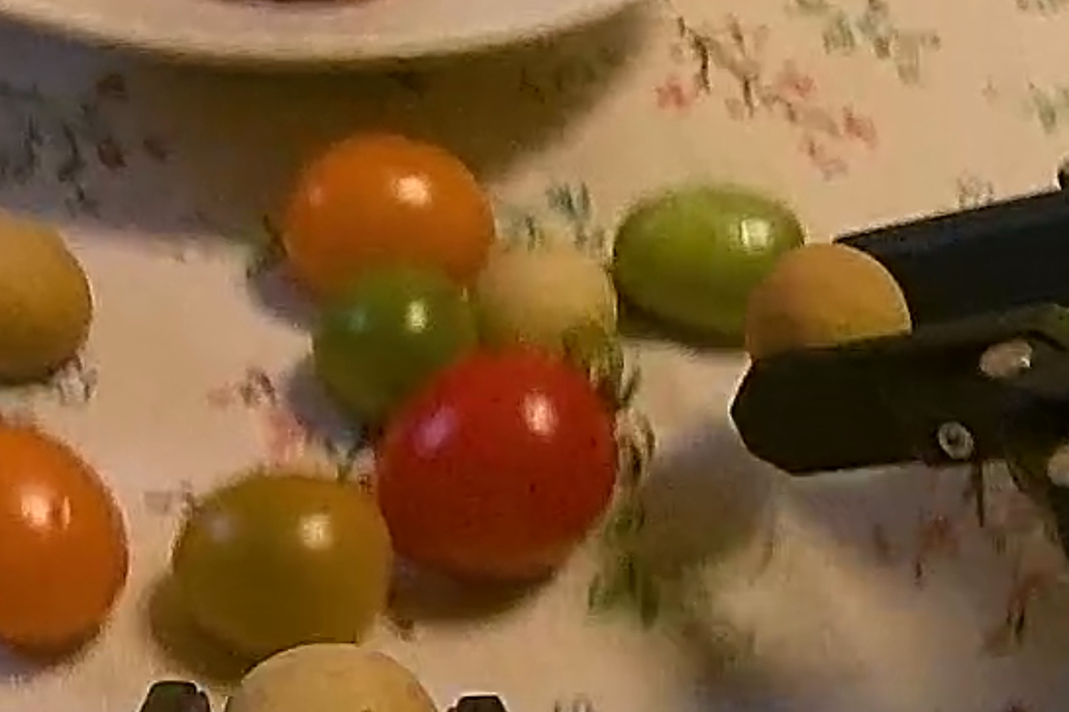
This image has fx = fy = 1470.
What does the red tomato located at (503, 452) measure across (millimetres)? The red tomato located at (503, 452): about 36 mm.
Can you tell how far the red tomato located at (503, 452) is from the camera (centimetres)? About 21.2 cm.
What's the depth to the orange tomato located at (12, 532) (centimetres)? Roughly 20.3 cm from the viewpoint.
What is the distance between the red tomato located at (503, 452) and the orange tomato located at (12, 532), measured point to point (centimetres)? approx 7.1 cm
